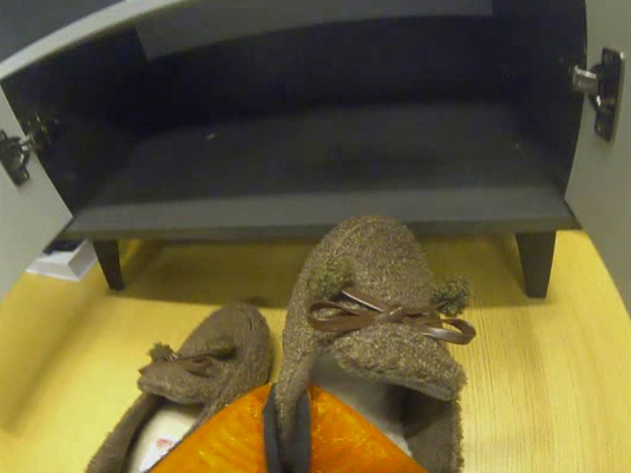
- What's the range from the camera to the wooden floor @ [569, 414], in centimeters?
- 22.0 cm.
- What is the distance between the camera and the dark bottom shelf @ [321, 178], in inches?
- 12.7 in.
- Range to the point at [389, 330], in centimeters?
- 13.7 cm.
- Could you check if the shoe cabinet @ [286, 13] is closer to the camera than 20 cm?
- No.
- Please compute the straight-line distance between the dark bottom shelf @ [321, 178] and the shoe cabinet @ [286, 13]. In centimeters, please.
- 29.3 cm.
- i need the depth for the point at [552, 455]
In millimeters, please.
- 196 mm.
